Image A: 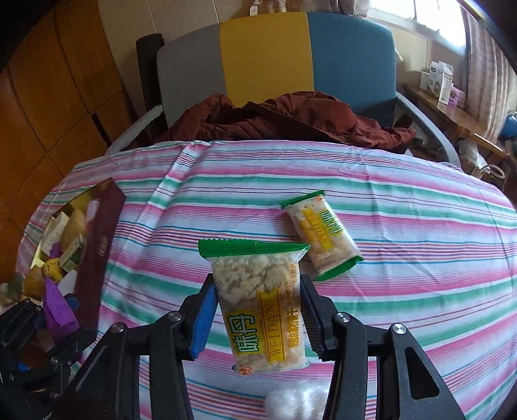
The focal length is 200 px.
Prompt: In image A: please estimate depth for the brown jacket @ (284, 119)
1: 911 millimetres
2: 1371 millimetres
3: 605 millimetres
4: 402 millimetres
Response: 4

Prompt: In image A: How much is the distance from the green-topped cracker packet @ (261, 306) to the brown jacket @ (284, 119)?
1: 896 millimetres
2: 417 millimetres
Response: 2

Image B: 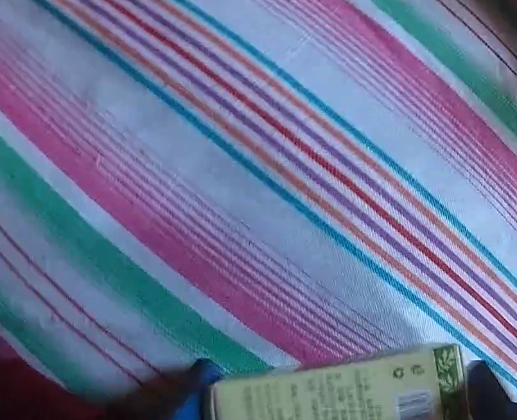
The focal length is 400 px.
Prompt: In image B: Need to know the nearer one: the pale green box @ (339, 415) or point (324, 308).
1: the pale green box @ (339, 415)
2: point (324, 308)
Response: 1

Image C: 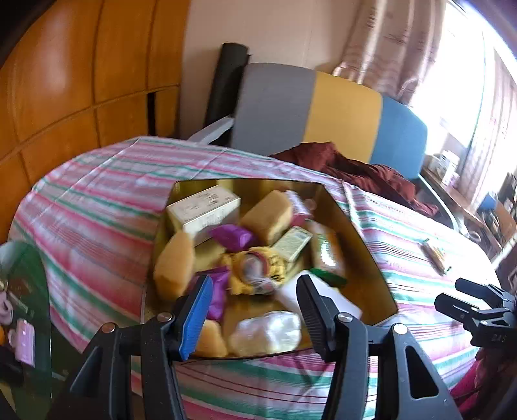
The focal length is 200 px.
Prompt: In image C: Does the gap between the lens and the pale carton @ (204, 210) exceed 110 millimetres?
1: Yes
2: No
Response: 1

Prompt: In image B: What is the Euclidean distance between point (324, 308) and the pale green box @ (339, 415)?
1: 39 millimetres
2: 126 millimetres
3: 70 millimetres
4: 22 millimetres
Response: 1

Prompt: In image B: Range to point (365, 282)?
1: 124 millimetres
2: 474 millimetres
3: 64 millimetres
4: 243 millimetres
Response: 1

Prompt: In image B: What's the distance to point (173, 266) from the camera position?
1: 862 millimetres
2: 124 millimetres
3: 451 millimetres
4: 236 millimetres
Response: 2

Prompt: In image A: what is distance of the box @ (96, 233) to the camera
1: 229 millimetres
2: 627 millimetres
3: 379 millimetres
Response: 1

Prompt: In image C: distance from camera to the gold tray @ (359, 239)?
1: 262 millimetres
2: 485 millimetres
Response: 1

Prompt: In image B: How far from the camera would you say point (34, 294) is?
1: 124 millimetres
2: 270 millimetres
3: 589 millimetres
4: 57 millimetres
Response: 1

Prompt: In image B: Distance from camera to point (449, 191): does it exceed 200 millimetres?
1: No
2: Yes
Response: 1

